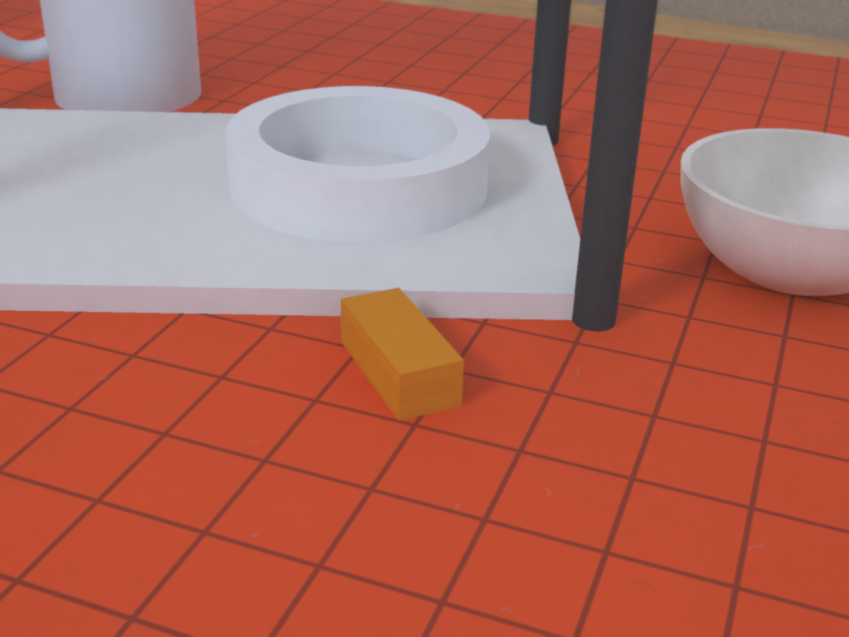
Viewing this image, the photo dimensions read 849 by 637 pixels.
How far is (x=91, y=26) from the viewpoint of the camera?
50.2 centimetres

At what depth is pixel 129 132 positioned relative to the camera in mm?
480

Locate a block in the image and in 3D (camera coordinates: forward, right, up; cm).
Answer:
(401, 353), at (31.8, -0.7, -1.0)

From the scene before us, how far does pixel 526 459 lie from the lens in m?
0.302

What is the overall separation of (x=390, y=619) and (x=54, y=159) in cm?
28.2

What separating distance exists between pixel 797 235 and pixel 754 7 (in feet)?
10.434

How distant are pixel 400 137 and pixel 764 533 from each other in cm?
24.5

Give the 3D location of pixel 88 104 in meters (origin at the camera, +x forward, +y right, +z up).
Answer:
(0.521, -0.159, 0.101)

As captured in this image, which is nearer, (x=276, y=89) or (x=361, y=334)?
(x=361, y=334)

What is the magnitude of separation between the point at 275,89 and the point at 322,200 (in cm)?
20.1

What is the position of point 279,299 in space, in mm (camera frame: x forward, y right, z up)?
(364, -48, 6)

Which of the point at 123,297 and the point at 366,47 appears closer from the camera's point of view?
the point at 123,297

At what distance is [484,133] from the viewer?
0.422m

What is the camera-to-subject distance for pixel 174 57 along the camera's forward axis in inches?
20.63

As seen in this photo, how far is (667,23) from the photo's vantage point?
3.325 meters

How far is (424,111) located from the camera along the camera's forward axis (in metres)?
0.450

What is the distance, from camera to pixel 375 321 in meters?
0.333

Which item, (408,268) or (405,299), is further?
(408,268)
